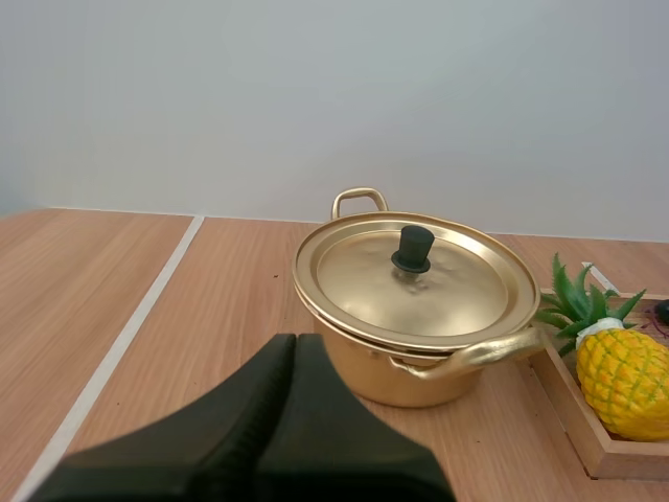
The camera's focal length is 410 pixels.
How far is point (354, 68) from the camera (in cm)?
40.4
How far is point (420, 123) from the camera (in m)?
0.435
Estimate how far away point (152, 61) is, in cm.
39.9
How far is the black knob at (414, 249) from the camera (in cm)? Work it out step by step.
Real size ~ 3.3 cm
Edge pixels: (406, 272), (423, 227)
Size in pixels = sqrt((423 - 406)**2 + (272 - 227)**2) = 48 px
Depth = focal length * real size / size in pixels = 410 * 3.3 / 48 = 28.2 cm
